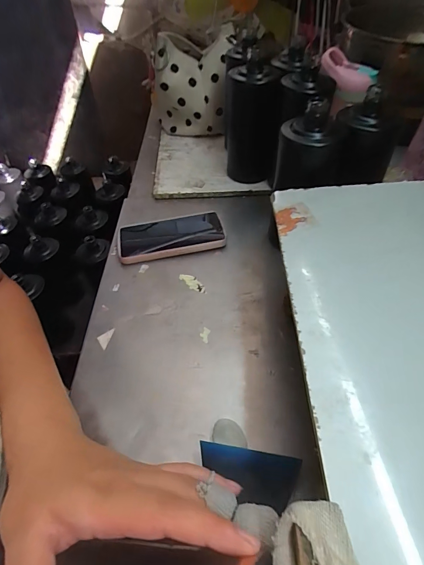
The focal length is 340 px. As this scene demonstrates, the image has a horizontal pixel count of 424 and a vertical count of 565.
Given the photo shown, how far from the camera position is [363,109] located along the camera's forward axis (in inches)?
15.95

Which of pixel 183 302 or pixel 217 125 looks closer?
pixel 183 302

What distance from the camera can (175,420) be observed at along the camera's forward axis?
0.348 metres

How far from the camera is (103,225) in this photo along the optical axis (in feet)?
2.646

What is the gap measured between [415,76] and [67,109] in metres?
1.459

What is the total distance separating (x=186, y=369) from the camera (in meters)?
0.387

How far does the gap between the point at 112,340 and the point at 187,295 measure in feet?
0.367

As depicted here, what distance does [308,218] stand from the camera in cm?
35.4

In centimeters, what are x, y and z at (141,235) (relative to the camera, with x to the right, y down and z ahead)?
(-11.2, -7.5, 53.4)

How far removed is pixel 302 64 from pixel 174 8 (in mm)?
929

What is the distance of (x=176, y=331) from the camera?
41.9 cm

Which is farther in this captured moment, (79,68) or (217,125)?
(79,68)

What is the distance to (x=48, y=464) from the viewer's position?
218 millimetres

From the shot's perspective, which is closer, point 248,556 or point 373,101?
point 248,556

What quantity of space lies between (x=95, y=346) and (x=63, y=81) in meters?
1.487

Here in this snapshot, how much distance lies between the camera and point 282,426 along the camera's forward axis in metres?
0.336

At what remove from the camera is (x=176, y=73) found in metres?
0.609

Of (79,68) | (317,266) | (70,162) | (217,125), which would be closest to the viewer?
(317,266)

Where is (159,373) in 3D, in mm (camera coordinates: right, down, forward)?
(-61, 105, 387)

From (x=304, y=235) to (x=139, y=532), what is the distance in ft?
0.916

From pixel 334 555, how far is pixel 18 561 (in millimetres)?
160

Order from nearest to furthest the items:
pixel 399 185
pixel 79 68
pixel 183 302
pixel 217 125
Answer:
pixel 399 185 < pixel 183 302 < pixel 217 125 < pixel 79 68

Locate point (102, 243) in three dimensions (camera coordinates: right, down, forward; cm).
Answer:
(-24.2, -8.5, 74.2)
